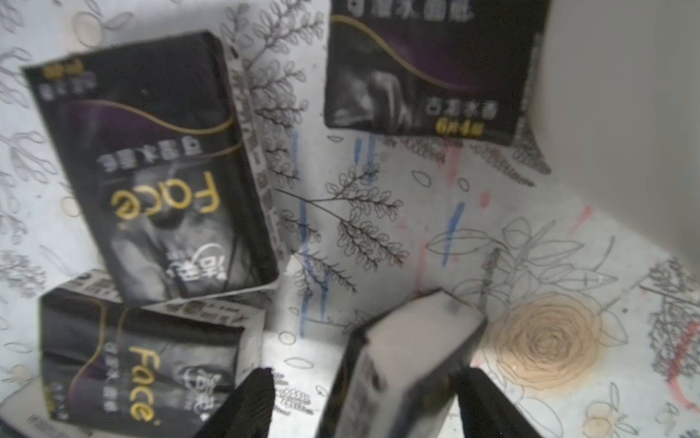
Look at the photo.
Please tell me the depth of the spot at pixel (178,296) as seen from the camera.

Close to 8.7 centimetres.

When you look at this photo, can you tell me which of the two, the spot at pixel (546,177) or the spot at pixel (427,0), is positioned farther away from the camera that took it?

The more distant is the spot at pixel (546,177).

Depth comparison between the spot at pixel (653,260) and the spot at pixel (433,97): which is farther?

The spot at pixel (653,260) is more distant.

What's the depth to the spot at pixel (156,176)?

About 7.5 centimetres.

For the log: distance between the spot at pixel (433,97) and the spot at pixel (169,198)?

Around 6.7 centimetres.

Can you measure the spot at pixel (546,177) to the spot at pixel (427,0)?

The distance is about 6.1 centimetres.

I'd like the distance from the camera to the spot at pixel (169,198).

That's 7.7 centimetres.

